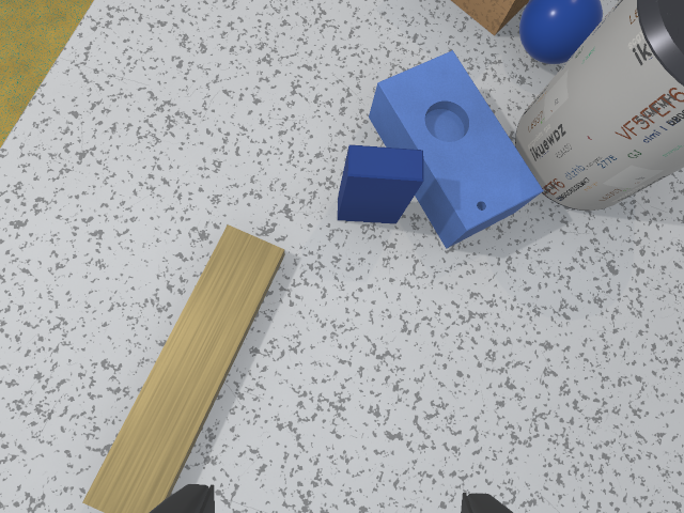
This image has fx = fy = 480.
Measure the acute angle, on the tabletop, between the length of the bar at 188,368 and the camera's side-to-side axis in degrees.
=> 67 deg
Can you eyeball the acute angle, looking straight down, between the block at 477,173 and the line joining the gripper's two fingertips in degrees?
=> 60 deg
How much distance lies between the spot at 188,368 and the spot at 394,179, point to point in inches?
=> 4.9 in
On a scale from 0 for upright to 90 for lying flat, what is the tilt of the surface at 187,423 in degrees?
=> 90 deg
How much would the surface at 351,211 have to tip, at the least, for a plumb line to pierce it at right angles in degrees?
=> 90 deg
